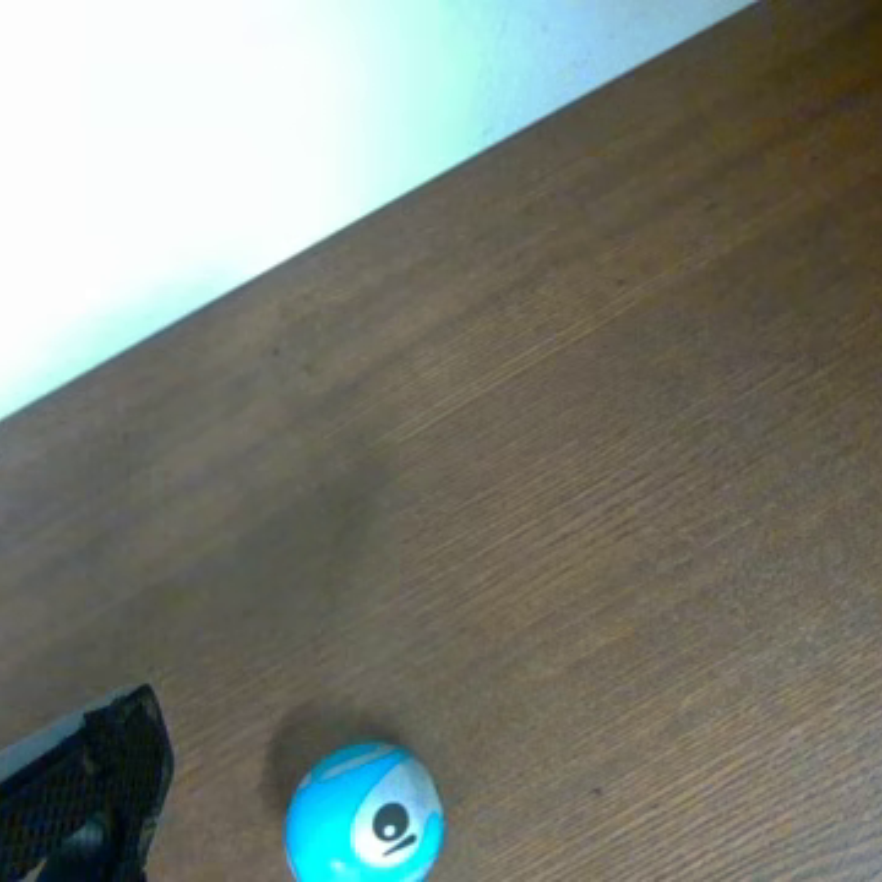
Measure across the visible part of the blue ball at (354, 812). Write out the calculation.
Physical size ~ 5.6 cm
Endpoints: (290, 812), (442, 812)
Size in pixels = 442 - 290 = 152 px
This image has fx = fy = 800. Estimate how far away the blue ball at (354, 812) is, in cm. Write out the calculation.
Distance from the camera = focal length * physical size / size in pixels = 800 * 5.6 / 152 = 29.5 cm
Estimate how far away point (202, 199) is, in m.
0.413
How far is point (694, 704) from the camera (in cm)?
33.1
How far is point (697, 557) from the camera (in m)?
0.357
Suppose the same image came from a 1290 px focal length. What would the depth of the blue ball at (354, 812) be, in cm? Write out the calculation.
Distance from the camera = focal length * physical size / size in pixels = 1290 * 5.6 / 152 = 47.5 cm
